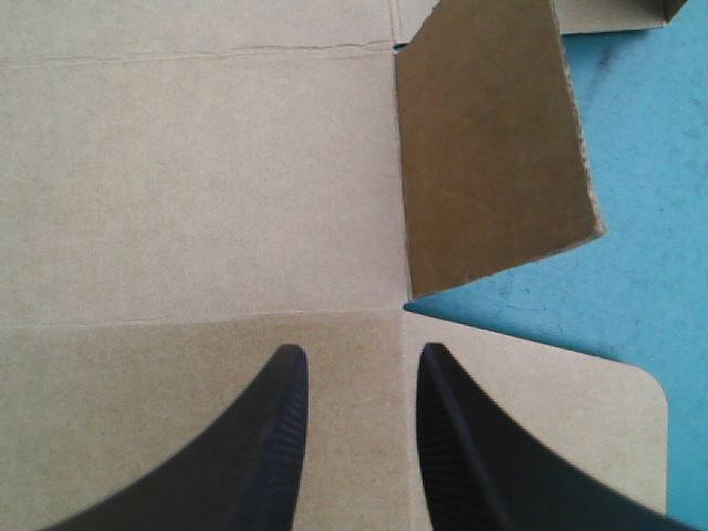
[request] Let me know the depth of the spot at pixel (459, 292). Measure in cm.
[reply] 21.4 cm
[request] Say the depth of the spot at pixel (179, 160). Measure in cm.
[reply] 20.9 cm
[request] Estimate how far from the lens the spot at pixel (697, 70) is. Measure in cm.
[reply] 21.5 cm
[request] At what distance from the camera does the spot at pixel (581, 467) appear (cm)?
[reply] 20.1 cm
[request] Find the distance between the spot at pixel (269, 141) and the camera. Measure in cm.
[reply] 21.1 cm
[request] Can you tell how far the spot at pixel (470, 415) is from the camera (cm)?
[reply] 8.8 cm
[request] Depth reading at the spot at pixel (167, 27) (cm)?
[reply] 21.0 cm
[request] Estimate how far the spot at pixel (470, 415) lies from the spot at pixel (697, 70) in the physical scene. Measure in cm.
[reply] 19.5 cm
